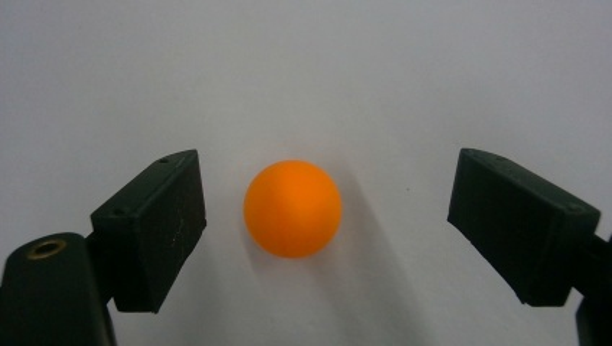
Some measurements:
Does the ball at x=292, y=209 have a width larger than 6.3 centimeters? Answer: Nope.
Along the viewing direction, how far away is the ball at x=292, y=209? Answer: 0.115 meters.
